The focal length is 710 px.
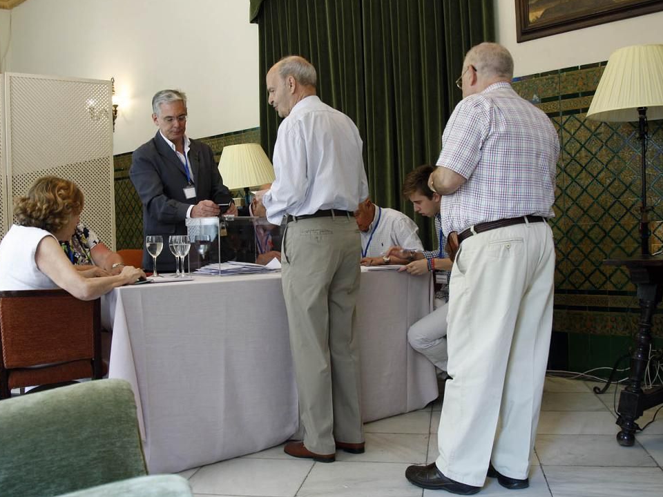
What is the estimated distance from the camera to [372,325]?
354 cm

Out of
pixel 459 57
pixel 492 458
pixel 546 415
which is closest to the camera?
pixel 492 458

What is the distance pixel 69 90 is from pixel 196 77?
5.00ft

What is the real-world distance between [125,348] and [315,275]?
0.79 meters

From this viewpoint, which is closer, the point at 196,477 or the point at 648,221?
the point at 196,477

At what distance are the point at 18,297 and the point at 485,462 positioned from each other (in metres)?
1.82

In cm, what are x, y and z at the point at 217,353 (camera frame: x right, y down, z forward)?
(-47, 43, 290)

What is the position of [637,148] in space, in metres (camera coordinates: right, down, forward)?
(1.84, -0.60, 4.33)

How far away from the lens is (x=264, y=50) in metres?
6.26

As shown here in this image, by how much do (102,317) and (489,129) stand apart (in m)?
1.77

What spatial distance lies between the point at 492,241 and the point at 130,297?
135cm

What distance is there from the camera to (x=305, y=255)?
9.44 ft

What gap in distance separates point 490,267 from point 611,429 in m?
1.43

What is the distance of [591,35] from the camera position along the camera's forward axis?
4.45 meters

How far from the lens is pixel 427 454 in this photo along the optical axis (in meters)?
3.06

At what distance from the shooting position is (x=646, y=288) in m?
3.15

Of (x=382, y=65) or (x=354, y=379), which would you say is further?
(x=382, y=65)

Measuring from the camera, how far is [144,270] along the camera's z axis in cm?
392

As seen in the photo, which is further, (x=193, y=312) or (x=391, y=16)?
(x=391, y=16)

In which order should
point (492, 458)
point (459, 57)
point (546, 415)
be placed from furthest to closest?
point (459, 57) > point (546, 415) > point (492, 458)

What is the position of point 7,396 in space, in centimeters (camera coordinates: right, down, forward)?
(-123, 56, 264)

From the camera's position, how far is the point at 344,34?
18.2 ft

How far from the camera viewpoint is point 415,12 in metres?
5.08
